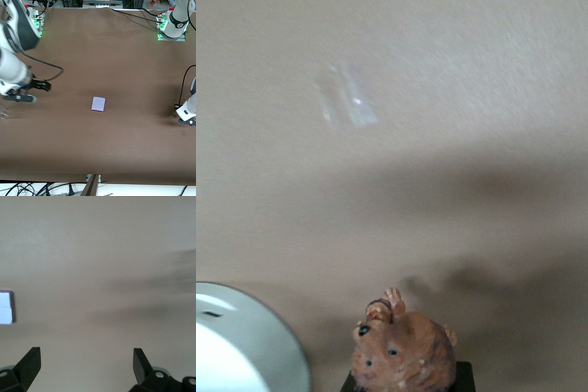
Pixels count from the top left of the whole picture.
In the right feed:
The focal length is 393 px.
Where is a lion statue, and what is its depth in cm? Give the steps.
Location: (401, 375)
Endpoints: (355, 381), (454, 381)
Span in the image = 454 - 355 = 99 px
Real span ≈ 3.3 cm
Distance from the camera = focal length × real span / span in the image = 393 × 3.3 / 99 = 13.1 cm
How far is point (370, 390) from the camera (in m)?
0.123
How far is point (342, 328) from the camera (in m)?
0.214
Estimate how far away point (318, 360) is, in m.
0.221
